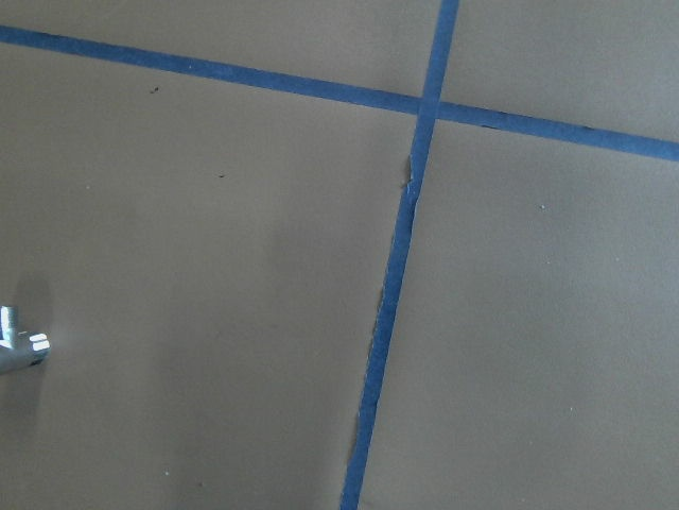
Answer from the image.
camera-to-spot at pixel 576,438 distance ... 0.27 m
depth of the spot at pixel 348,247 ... 0.28 m
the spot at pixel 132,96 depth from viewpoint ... 0.29 m
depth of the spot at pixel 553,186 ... 0.27 m
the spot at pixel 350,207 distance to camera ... 0.28 m
